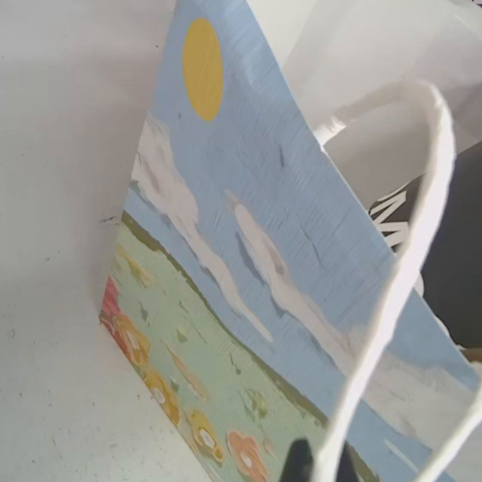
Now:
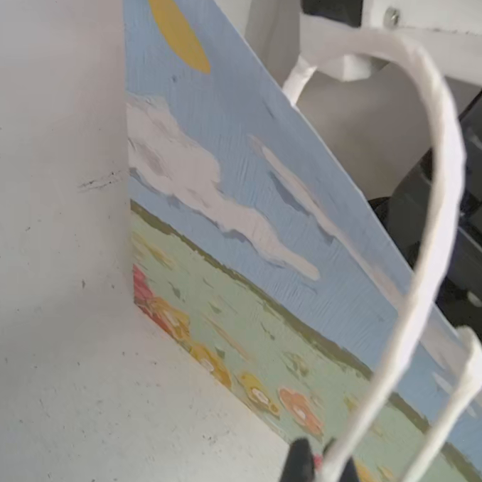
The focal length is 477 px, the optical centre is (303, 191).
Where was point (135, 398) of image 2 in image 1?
[148, 446]
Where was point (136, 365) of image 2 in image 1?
[150, 411]
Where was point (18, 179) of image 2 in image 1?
[37, 208]
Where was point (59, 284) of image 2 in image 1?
[75, 320]
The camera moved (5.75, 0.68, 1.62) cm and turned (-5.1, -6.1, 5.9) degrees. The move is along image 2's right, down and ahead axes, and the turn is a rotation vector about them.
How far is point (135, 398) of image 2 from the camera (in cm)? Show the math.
Match in image 1: (148, 446)
Lens distortion: small, but non-square pixels can throw off triangulation
Depth by eye: about 30.7 cm
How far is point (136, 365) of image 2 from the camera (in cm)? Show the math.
Match in image 1: (150, 411)
Lens distortion: small, but non-square pixels can throw off triangulation
Depth by eye: about 31.9 cm
